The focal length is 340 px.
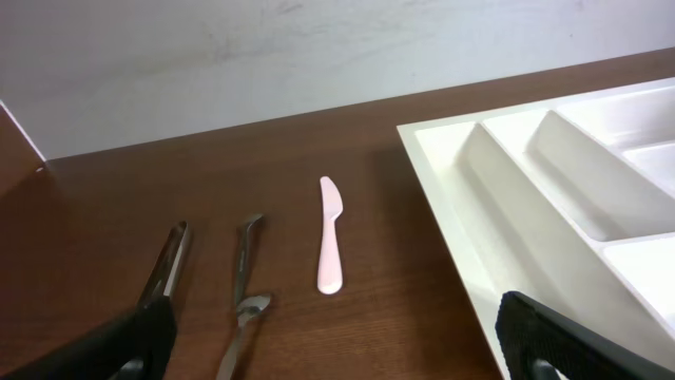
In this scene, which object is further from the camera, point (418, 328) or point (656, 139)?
point (656, 139)

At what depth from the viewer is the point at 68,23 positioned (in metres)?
0.51

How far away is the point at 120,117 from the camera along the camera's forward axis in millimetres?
595

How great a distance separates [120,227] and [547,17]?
0.69m

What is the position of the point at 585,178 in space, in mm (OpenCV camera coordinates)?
(244, -12, 336)

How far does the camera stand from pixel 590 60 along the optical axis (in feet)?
1.92

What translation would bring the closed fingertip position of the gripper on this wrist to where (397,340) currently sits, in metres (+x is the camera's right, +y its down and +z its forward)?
(0.043, 0.075, 0.154)

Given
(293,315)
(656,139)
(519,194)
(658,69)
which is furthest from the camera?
(658,69)

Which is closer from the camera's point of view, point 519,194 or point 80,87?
point 519,194

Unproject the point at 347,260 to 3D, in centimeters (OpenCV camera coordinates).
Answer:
(0.7, 6.4, 31.9)

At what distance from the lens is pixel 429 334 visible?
249 mm

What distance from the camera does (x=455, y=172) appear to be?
0.40 m

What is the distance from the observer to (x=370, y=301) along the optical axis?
27.9 cm

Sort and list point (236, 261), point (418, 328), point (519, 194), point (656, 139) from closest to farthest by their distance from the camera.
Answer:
1. point (418, 328)
2. point (519, 194)
3. point (236, 261)
4. point (656, 139)

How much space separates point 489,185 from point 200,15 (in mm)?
474

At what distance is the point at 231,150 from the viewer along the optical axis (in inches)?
21.25

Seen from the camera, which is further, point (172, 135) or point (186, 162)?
point (172, 135)

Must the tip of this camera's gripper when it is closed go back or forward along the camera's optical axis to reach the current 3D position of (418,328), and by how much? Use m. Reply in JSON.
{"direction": "forward", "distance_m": 0.158}

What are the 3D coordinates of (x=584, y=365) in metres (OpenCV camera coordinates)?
(0.046, 0.033, 0.063)

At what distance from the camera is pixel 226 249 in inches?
14.05

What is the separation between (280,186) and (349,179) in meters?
0.09

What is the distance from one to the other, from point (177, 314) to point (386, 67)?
1.552 feet

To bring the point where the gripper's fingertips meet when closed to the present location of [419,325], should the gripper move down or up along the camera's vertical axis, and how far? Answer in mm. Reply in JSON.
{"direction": "down", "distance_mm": 67}

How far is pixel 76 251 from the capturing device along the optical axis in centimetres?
39.6

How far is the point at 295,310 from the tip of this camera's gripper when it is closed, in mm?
202

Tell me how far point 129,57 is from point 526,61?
65.7 centimetres
